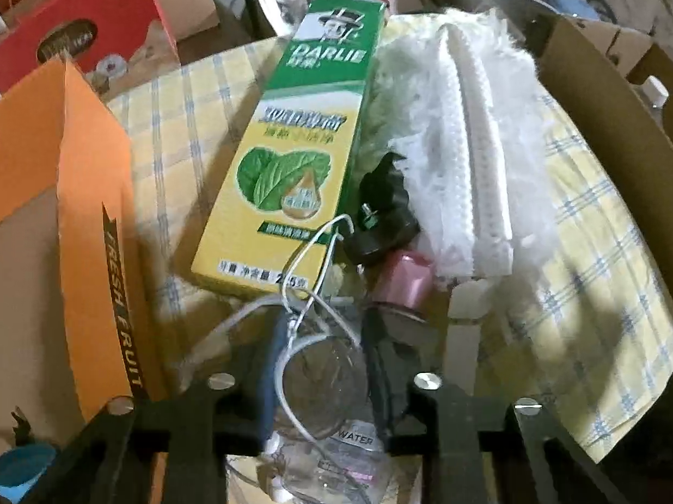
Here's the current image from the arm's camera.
(1) Checking: how far is the orange cardboard box seen at (x=40, y=201) from the pink cap seen at (x=405, y=279)? Don't use digits.
Solution: Twenty-eight centimetres.
(2) Please tell me the depth of the pink cap as seen from the camera. Don't use digits.
Solution: Fifteen centimetres.
(3) Quick one: is the pink cap under 5 centimetres wide? Answer yes or no.
Solution: Yes.
(4) Need depth of the orange cardboard box from the camera. Don't use digits.
Solution: Twenty centimetres.
